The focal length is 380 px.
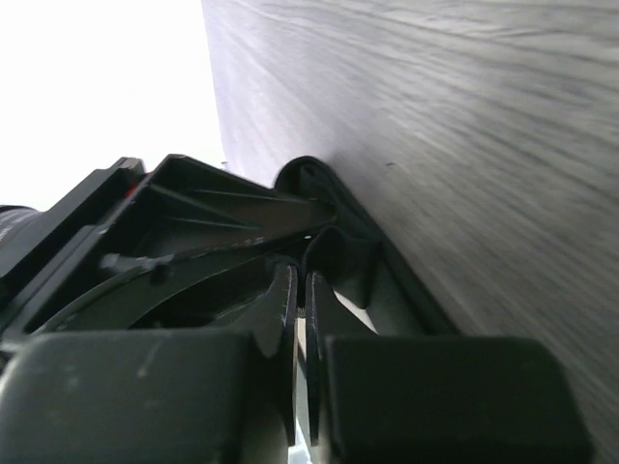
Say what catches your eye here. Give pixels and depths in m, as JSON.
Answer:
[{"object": "black fabric", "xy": [347, 263], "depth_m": 0.150}]

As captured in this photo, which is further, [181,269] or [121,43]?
[121,43]

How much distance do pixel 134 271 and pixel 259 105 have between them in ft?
0.719

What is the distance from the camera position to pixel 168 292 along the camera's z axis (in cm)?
13.1

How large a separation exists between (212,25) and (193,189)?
0.401 meters

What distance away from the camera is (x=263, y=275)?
6.16 inches

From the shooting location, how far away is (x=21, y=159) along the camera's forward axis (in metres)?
0.598

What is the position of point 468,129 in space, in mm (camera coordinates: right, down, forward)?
(38, -25, 90)

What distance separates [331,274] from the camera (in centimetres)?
15.1

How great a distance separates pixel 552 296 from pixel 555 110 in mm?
37

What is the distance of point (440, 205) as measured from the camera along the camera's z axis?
107 mm

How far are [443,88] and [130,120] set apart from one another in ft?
2.065

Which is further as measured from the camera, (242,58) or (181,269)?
(242,58)

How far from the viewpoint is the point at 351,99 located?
0.147 metres

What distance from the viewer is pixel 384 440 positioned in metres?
0.032

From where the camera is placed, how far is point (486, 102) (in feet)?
0.274

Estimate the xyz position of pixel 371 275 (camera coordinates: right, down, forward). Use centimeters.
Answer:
(2.3, 1.7, 14.6)

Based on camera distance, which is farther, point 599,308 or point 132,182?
point 132,182
